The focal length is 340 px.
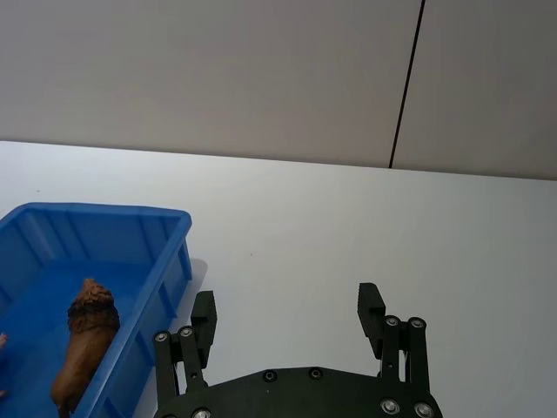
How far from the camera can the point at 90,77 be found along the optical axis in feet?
1.673

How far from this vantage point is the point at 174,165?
1.721 ft

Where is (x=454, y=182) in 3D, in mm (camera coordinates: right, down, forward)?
(245, -37, 471)

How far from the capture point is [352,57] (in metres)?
0.441

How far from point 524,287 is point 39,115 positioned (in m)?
0.716

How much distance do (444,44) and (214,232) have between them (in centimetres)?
36.0

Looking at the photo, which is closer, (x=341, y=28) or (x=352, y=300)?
(x=352, y=300)

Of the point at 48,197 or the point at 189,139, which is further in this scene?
the point at 189,139

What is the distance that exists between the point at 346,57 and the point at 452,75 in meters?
0.137

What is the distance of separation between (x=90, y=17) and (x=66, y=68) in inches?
3.51

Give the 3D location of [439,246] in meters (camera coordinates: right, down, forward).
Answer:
(0.182, 0.041, 0.384)

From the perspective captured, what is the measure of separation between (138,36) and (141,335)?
1.337 feet

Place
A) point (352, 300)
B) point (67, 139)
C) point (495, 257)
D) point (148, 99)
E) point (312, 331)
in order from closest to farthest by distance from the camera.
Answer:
point (312, 331), point (352, 300), point (495, 257), point (148, 99), point (67, 139)

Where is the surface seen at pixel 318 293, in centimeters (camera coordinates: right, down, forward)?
(4.1, 8.2, 33.7)

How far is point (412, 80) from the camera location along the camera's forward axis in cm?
44.5

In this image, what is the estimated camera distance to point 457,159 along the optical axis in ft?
1.642

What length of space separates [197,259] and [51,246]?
0.150 meters

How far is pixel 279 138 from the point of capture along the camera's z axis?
1.726ft

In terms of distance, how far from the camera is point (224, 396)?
108mm

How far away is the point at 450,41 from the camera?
411 millimetres

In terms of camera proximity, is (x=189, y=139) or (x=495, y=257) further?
(x=189, y=139)

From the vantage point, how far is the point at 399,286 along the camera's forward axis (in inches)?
13.44

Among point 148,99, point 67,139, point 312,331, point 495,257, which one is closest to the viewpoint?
point 312,331
